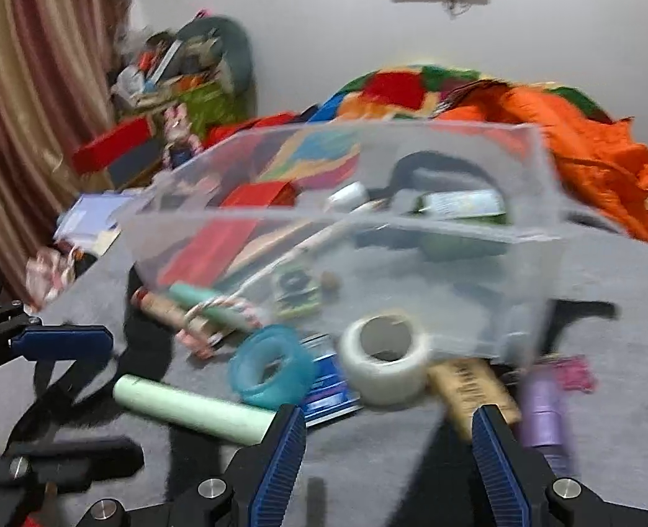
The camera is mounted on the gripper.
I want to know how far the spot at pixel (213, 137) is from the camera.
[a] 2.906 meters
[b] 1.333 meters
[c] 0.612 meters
[b] 1.333 meters
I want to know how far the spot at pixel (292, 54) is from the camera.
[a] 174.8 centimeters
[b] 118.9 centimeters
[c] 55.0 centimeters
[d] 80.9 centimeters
[a] 174.8 centimeters
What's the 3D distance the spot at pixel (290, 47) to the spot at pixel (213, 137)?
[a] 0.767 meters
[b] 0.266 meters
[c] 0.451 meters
[a] 0.767 meters
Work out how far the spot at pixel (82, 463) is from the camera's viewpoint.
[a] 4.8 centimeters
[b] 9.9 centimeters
[b] 9.9 centimeters
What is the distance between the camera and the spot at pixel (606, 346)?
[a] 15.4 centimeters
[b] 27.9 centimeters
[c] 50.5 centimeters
[a] 15.4 centimeters
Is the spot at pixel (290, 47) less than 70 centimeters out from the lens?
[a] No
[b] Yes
[a] No
